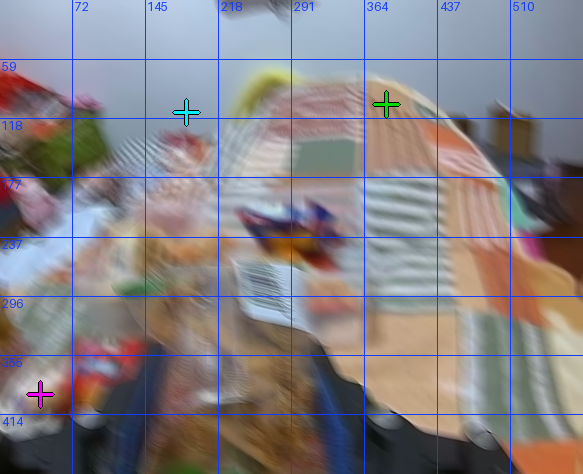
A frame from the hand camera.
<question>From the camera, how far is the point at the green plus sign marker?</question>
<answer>The distance between the lens and the point at the green plus sign marker is 666mm.</answer>
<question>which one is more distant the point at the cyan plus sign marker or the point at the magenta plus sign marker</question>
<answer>Looking at the point at the cyan plus sign marker and the point at the magenta plus sign marker, the one further back is the point at the cyan plus sign marker.</answer>
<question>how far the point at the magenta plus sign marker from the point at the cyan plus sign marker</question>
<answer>Going straight from the point at the magenta plus sign marker to the point at the cyan plus sign marker covers 1650mm.</answer>
